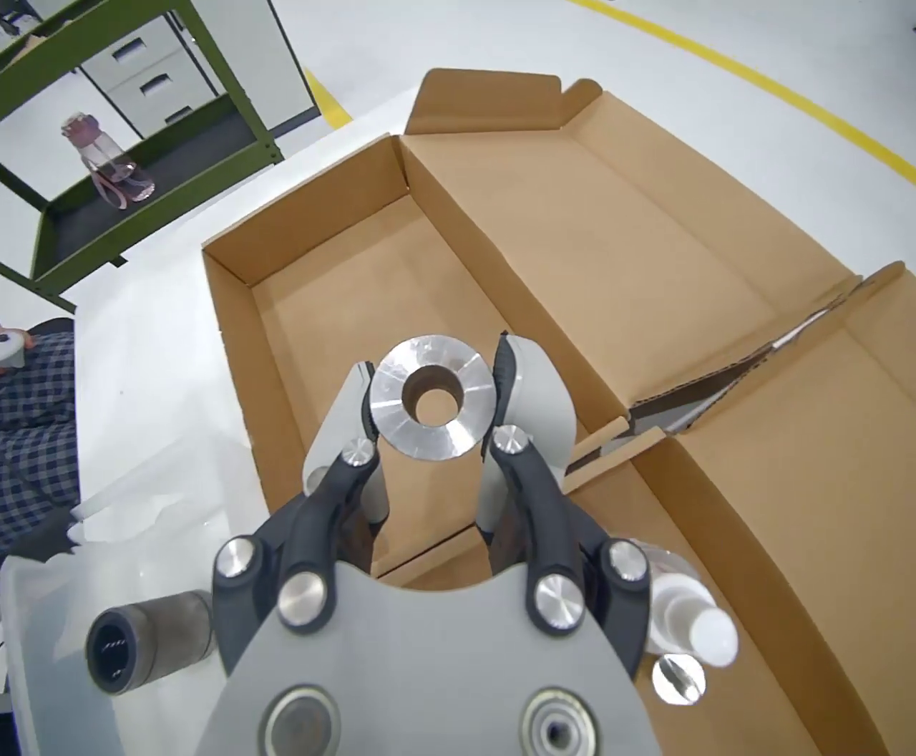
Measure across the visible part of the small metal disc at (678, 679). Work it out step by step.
Physical span ~ 2.4 cm
Endpoints: (652, 679), (705, 679)
Apparent span = 705 - 652 = 53 px
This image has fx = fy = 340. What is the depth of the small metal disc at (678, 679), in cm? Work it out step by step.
Distance from the camera = focal length * physical span / apparent span = 340 * 2.4 / 53 = 15.4 cm
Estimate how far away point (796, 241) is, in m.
0.259
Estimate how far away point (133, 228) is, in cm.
73.7
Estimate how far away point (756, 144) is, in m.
1.040
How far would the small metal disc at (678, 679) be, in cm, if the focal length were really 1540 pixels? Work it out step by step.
Distance from the camera = focal length * physical span / apparent span = 1540 * 2.4 / 53 = 69.7 cm
